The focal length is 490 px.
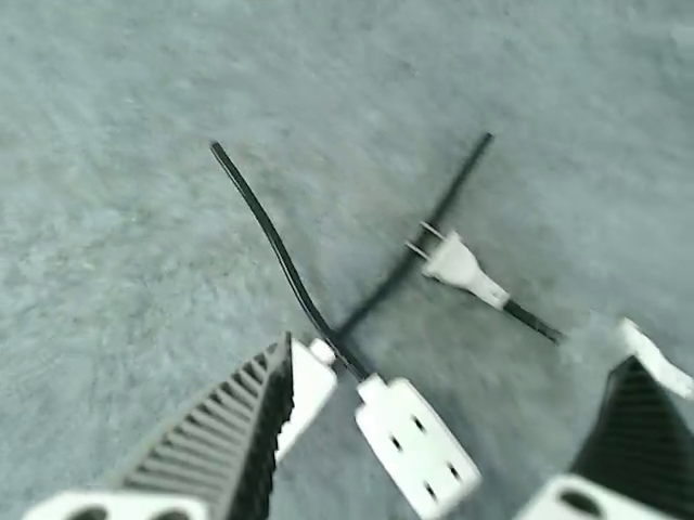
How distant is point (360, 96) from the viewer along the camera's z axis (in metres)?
0.263

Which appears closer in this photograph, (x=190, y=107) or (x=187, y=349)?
(x=187, y=349)

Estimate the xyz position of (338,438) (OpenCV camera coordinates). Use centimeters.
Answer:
(-0.3, 7.8, 21.5)

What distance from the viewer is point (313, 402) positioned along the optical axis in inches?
7.95

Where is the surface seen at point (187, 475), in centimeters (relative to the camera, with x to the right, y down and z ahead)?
(-2.6, 3.5, 8.1)

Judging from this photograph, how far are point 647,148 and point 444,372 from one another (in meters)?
0.158

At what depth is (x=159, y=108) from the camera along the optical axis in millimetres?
262

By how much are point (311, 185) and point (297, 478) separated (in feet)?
0.450

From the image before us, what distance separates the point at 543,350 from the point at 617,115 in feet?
0.436

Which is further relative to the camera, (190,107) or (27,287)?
(190,107)

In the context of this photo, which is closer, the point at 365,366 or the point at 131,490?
the point at 131,490

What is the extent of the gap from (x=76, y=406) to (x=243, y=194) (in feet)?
0.402

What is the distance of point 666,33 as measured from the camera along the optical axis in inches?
10.70

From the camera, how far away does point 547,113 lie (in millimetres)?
259

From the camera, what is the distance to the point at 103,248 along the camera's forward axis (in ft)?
0.793

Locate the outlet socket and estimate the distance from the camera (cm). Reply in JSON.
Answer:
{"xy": [418, 444], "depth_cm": 19.6}

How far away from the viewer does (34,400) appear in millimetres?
222

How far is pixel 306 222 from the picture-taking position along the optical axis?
244 mm
